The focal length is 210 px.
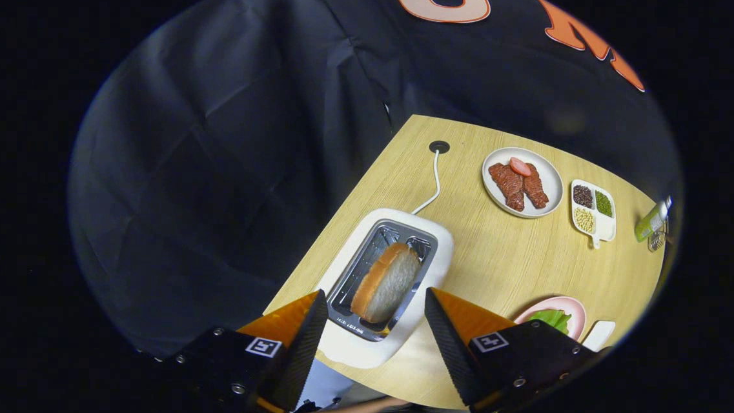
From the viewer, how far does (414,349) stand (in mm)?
278

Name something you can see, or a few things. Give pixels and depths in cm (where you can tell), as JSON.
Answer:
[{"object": "leafy greens", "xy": [552, 319]}, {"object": "counter", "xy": [503, 257], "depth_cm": 32.6}, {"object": "toaster", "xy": [434, 257], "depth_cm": 20.9}]

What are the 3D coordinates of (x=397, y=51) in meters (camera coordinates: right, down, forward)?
(0.111, -0.696, 0.603)

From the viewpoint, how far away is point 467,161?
1.567 feet

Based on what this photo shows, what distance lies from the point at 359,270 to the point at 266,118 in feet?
2.18

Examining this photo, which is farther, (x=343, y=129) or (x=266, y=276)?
(x=343, y=129)

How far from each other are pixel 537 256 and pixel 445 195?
0.830 ft

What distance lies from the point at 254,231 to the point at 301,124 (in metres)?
0.51

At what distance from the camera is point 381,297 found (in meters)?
0.16

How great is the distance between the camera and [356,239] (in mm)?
261

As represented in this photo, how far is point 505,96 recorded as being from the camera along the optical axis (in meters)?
0.48

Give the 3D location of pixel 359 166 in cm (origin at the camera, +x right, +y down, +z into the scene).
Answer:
(-3.6, -22.3, 102.2)

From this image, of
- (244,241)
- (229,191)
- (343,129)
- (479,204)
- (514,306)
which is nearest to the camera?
(514,306)

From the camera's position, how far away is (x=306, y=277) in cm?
44.4

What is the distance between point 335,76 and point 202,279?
982 millimetres

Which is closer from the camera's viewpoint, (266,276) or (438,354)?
(438,354)

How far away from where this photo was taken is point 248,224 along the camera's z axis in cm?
66.5

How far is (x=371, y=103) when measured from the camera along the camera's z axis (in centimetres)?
82.4
